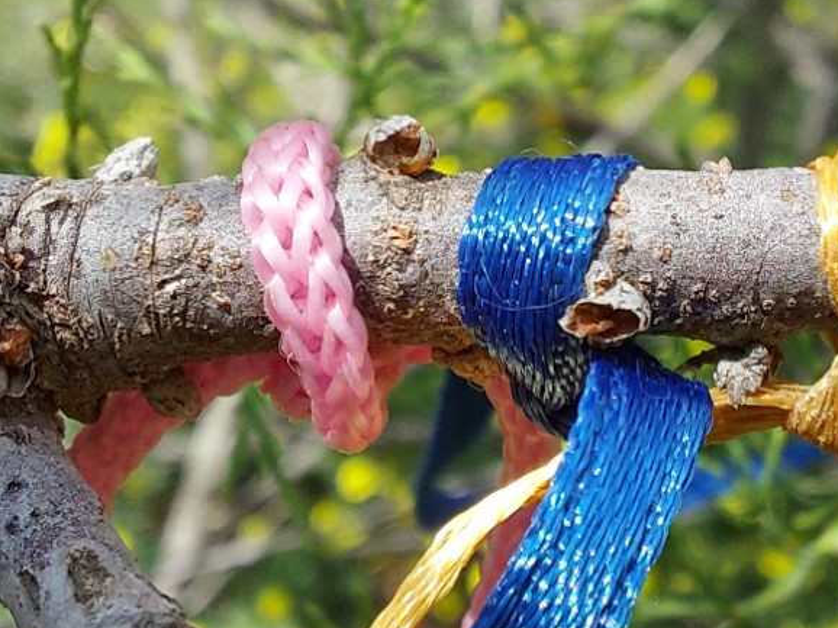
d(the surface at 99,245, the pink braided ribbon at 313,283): 0.5 inches
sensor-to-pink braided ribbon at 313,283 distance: 3.3 inches
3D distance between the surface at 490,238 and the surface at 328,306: 0.4 inches
